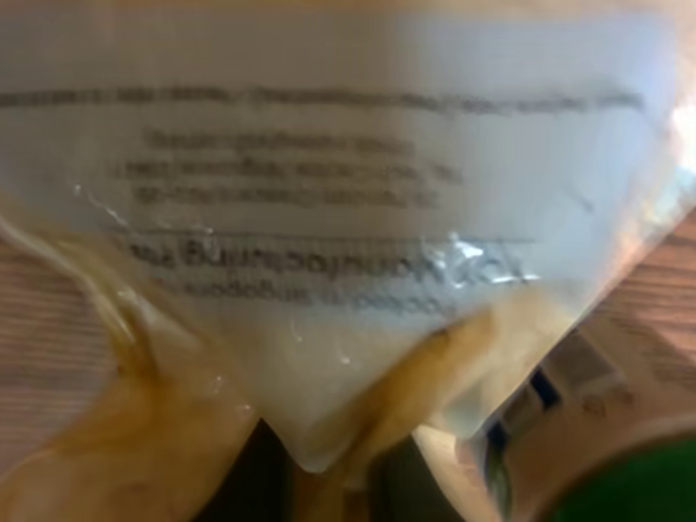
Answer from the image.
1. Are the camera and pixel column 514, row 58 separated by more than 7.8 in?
nope
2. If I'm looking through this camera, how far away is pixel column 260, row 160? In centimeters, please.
about 12.1 cm
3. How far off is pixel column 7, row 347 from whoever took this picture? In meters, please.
about 0.136 m
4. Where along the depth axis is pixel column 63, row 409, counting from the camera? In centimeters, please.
about 15.0 cm
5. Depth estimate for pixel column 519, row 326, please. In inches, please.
about 5.7 in
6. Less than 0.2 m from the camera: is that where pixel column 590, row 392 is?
yep
